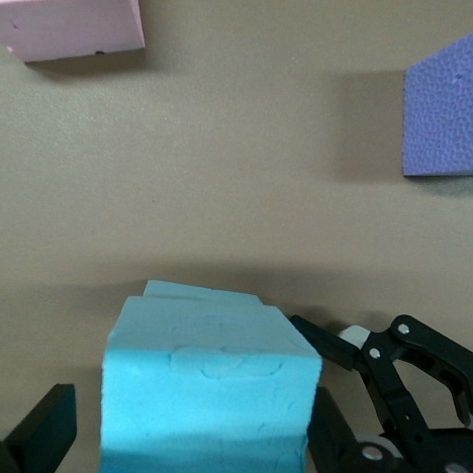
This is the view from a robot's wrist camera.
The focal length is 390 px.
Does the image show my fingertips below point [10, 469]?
No
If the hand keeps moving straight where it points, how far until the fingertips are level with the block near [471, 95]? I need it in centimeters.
1.7 centimeters
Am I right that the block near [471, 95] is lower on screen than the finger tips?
No
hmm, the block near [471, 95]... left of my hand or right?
Right
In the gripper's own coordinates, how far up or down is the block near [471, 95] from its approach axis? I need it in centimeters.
Up by 12.8 centimeters
